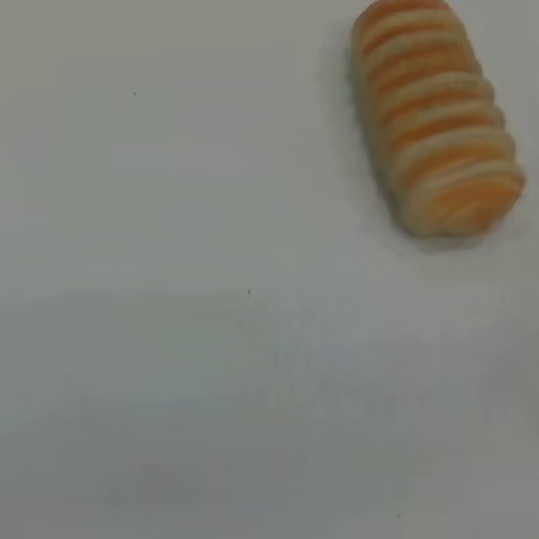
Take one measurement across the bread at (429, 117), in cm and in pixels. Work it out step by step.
Real size ≈ 6.7 cm
Endpoints: (366, 143), (492, 93)
Size in pixels = √((492 − 366)² + (143 − 93)²) = 136 px
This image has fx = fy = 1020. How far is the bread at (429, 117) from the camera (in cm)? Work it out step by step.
Depth = focal length × real size ÷ size in pixels = 1020 × 6.7 ÷ 136 = 50.2 cm
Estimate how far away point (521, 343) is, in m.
0.491
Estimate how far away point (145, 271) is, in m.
0.507
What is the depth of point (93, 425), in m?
0.468
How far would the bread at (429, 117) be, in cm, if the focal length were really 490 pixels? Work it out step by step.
Depth = focal length × real size ÷ size in pixels = 490 × 6.7 ÷ 136 = 24.1 cm
